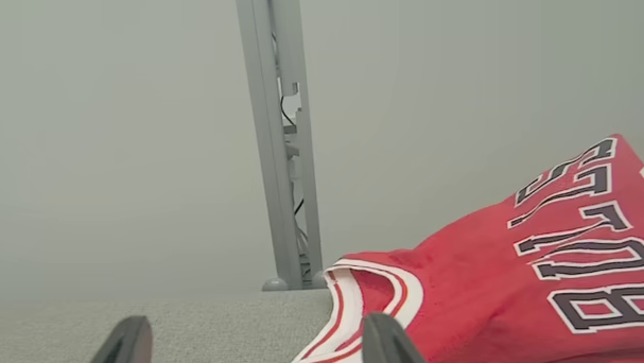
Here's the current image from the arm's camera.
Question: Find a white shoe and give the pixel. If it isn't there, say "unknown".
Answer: unknown

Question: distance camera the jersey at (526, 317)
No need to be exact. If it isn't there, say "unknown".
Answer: 11 inches, roughly.

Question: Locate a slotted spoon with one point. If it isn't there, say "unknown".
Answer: unknown

